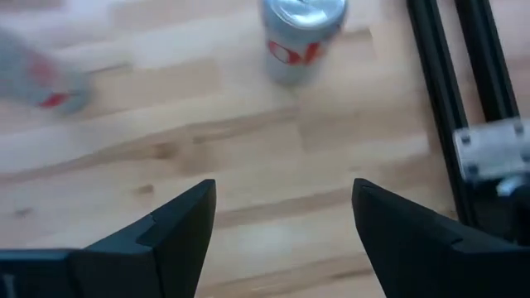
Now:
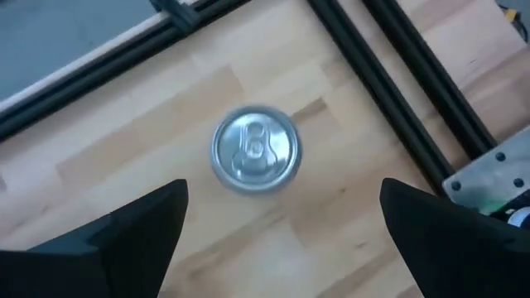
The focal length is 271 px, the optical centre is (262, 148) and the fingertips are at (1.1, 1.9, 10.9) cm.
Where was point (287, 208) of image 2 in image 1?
[301, 111]
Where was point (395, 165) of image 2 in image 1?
[413, 110]
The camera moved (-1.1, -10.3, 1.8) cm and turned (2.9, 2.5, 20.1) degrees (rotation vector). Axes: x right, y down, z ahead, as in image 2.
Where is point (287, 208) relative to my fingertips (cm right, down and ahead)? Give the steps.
Same point in image 1: (301, 111)
Lens distortion: small
Without the rotation = (301, 111) rotated by (-2.9, -2.5, -20.1) degrees = (276, 116)
Disparity in y = 116 - 208 = -92 px
Pixels from centre = 116 - 148 = -32 px
Depth = (focal length * move down - pixels from centre * move ahead) / disparity = (271 * (-10.3) - (-32) * 1.8) / (-92) = (-2791.3 - (-57.6)) / (-92) = -2733.7 / (-92) = 29.7 cm
Right of the camera = (x - centre x) * depth / focal length = (287 - 262) * 29.7 / 271 = 2.7 cm
Down from the camera = (y - centre y) * depth / focal length = (208 - 148) * 29.7 / 271 = 6.6 cm
Offset = (right, down, depth) - fingertips = (2.7, 6.6, 29.7) - (1.1, 1.9, 10.9) = (1.6, 4.7, 18.8) cm
Would closing now pinch that exact spot? no
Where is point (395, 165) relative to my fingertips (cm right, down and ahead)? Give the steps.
Same point in image 1: (413, 110)
Lens distortion: small
Without the rotation = (413, 110) rotated by (-2.9, -2.5, -20.1) degrees = (378, 78)
Disparity in y = 78 - 165 = -87 px
Pixels from centre = 78 - 148 = -70 px
Depth = (focal length * move down - pixels from centre * move ahead) / disparity = (271 * (-10.3) - (-70) * 1.8) / (-87) = (-2791.3 - (-126)) / (-87) = -2665.3 / (-87) = 30.6 cm
Right of the camera: about 15.2 cm
Down from the camera: about 1.8 cm
Offset = (right, down, depth) - fingertips = (15.2, 1.8, 30.6) - (1.1, 1.9, 10.9) = (14.1, -0.1, 19.7) cm
Would closing now pinch that exact spot? no
